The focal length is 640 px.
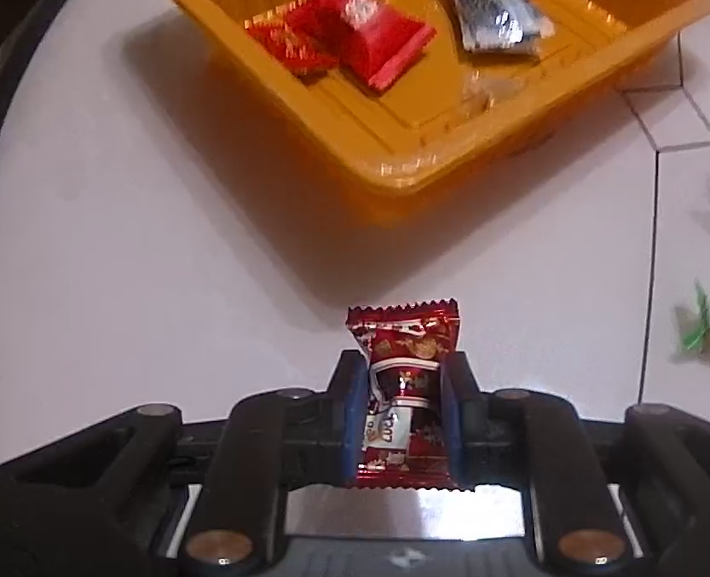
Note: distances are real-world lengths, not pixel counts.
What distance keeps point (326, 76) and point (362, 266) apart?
0.369ft

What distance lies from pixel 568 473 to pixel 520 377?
0.162 metres

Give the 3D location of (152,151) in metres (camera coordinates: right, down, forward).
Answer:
(-0.098, -0.063, 0.289)

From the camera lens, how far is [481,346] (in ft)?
0.791

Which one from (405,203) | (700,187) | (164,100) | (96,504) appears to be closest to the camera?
(96,504)

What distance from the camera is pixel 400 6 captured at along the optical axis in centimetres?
34.4

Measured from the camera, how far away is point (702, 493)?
66mm

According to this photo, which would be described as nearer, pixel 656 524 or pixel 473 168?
pixel 656 524

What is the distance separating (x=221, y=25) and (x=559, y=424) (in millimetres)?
206

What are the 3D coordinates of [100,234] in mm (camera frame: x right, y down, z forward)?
(-113, -21, 265)

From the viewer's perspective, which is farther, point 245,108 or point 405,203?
point 245,108

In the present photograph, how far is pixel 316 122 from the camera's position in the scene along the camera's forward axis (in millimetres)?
205

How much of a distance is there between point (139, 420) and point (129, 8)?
0.334m

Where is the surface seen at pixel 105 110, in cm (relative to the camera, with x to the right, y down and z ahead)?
(-13.1, -8.8, 30.2)

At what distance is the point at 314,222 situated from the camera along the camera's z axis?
0.269m

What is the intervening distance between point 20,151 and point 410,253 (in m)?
0.204

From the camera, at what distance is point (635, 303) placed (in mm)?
250

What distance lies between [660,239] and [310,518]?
0.635ft

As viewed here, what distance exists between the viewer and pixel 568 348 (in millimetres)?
241

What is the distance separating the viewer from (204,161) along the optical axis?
28.5 cm

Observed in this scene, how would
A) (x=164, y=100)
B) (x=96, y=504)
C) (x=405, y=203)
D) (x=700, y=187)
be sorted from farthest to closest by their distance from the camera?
(x=164, y=100)
(x=700, y=187)
(x=405, y=203)
(x=96, y=504)

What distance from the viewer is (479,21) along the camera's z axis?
308 millimetres

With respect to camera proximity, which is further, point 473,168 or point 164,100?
point 164,100
